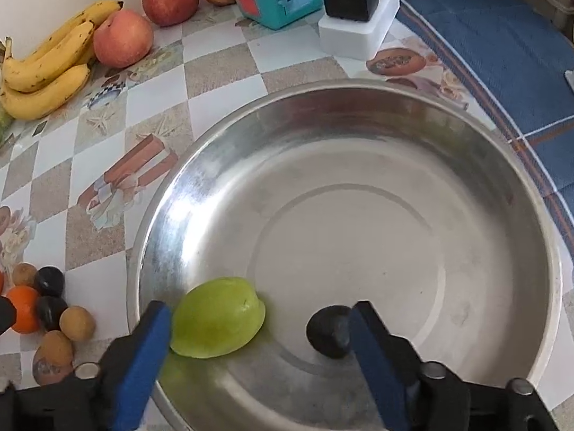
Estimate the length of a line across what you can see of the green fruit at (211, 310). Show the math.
Actual span ≈ 3.8 cm
Endpoints: (201, 284), (228, 353)
Apparent span = √((228 - 201)² + (353 - 284)²) = 74 px
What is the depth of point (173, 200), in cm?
19.8
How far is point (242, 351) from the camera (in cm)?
17.5
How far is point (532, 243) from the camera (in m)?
0.127
